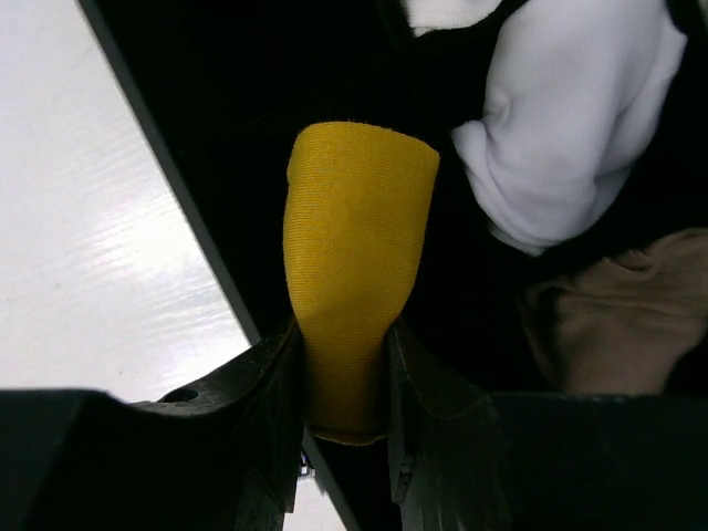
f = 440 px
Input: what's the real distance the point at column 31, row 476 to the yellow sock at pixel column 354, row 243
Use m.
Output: My estimate is 0.090 meters.
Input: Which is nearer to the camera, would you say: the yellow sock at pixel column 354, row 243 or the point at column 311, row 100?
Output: The yellow sock at pixel column 354, row 243, I think.
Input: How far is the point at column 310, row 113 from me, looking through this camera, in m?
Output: 0.150 meters, roughly.
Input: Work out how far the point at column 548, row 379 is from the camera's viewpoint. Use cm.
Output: 17.6 centimeters or so.
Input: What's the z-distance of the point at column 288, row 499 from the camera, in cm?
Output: The camera is 10.3 centimeters from the point at column 288, row 499.
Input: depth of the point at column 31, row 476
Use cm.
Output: It's 3.1 centimeters away.
